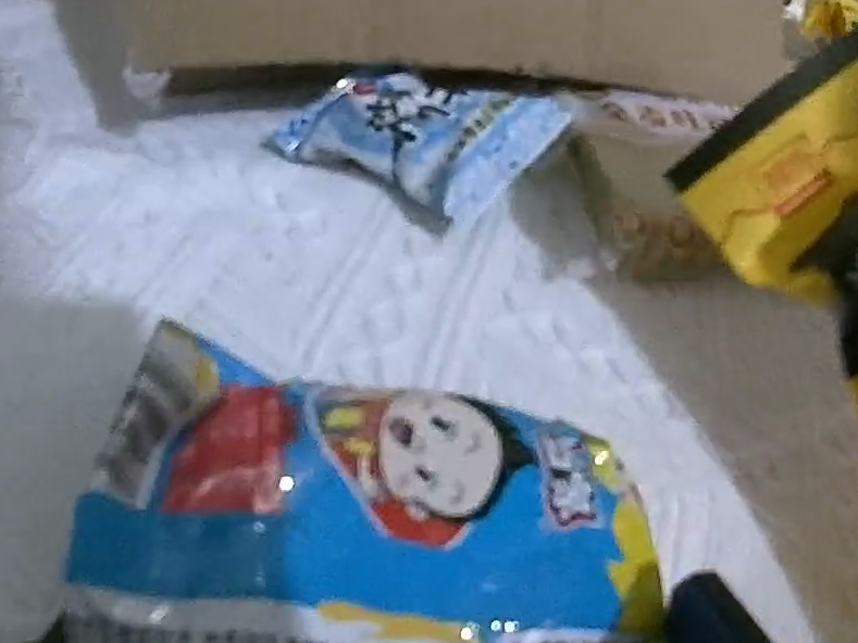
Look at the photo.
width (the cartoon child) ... 3 centimetres
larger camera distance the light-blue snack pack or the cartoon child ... The light-blue snack pack
